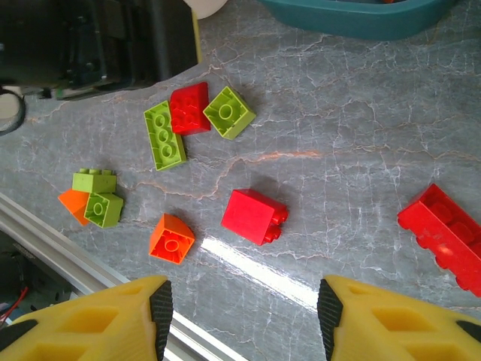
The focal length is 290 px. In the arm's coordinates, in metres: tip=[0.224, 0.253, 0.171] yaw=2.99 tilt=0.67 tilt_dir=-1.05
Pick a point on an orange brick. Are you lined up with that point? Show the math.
Orange brick: pixel (171, 238)
Where the gripper would land, going straight down: (331, 231)
Gap right in the image ≈ -0.139 m
Gap up in the image ≈ -0.011 m
Image right, in the arm's axes = (cos(yaw), sin(yaw)) = (cos(2.99), sin(2.99)) = (-0.989, 0.151)
Image up, in the arm's axes = (-sin(yaw), cos(yaw)) = (-0.151, -0.989)
Move = gap right × image right + gap up × image up = -0.139 × (-0.989, 0.151) + (-0.011) × (-0.151, -0.989) = (0.139, -0.010) m
New position = tip + move = (0.224, 0.253) + (0.139, -0.010) = (0.363, 0.243) m
Distance to move = √(0.139² + (-0.010)²) = 0.139 m
Lined up (within 0.02 m)? 0.139 ≥ 0.02, so no
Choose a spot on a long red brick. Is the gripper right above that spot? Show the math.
Long red brick: pixel (443, 235)
Where the gripper would land, going straight down: (331, 231)
Gap right in the image ≈ 0.071 m
Gap up in the image ≈ 0.005 m
Image right, in the arm's axes = (cos(yaw), sin(yaw)) = (cos(2.99), sin(2.99)) = (-0.989, 0.151)
Image up, in the arm's axes = (-sin(yaw), cos(yaw)) = (-0.151, -0.989)
Move = gap right × image right + gap up × image up = 0.071 × (-0.989, 0.151) + 0.005 × (-0.151, -0.989) = (-0.071, 0.006) m
New position = tip + move = (0.224, 0.253) + (-0.071, 0.006) = (0.153, 0.259) m
Distance to move = √((-0.071)² + 0.006²) = 0.071 m
Lined up (within 0.02 m)? 0.071 ≥ 0.02, so no
